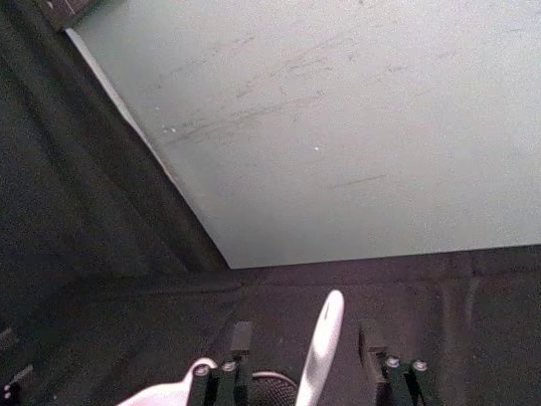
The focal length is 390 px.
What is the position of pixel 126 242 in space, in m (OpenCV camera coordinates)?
(-0.355, 0.097, 0.978)

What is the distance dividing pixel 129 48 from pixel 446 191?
69.9cm

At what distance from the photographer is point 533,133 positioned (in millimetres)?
583

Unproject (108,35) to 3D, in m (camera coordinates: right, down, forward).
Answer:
(-0.344, -0.357, 0.827)

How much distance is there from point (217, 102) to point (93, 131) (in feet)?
1.021

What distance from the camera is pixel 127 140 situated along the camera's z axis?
920 millimetres

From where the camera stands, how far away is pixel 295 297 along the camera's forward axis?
46.6 centimetres

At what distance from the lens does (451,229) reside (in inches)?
29.28

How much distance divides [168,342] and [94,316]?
0.795 feet

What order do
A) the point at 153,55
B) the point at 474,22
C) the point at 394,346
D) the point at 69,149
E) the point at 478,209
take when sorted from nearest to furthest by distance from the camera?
the point at 394,346, the point at 474,22, the point at 478,209, the point at 153,55, the point at 69,149

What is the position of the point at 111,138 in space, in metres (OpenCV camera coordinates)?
(-0.368, -0.150, 0.912)

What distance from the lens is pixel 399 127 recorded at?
26.39 inches

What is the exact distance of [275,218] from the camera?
0.928 metres

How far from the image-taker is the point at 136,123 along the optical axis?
94.5cm

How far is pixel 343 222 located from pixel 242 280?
0.359 m

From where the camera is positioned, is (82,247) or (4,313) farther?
(82,247)

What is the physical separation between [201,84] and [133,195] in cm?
34.3

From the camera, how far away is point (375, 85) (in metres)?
0.646

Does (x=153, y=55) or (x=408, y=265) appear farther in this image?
(x=153, y=55)

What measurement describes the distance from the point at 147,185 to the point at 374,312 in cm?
71.4

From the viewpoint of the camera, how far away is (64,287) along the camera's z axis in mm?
901

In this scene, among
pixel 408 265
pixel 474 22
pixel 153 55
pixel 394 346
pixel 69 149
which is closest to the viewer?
pixel 394 346

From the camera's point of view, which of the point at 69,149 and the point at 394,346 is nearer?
the point at 394,346
